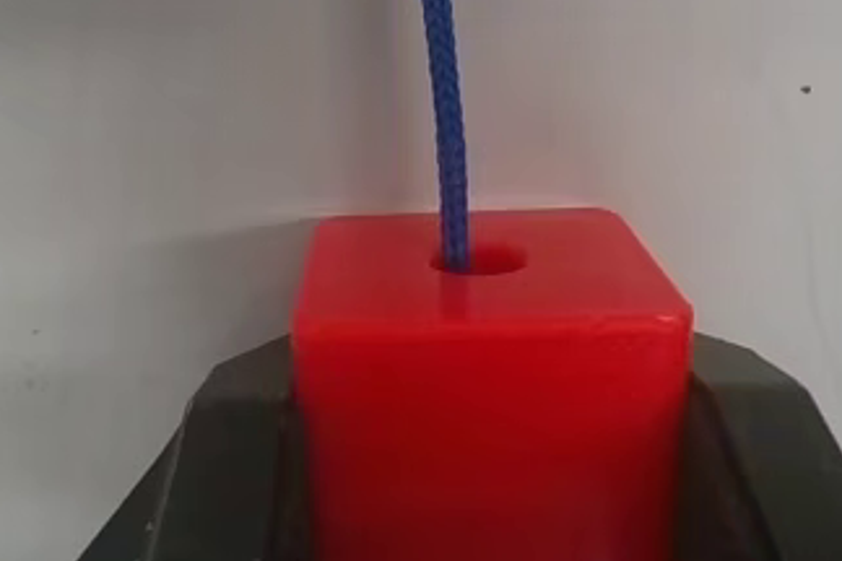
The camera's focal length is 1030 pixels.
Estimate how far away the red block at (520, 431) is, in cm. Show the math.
True size ≈ 2.8 cm
Opposite edges: (307, 431), (676, 431)
Size in pixels = 676 - 307 = 369 px
Distance = focal length * true size / size in pixels = 1030 * 2.8 / 369 = 7.8 cm
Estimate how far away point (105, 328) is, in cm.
10.4
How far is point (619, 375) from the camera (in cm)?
7.5
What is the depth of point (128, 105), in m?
0.096
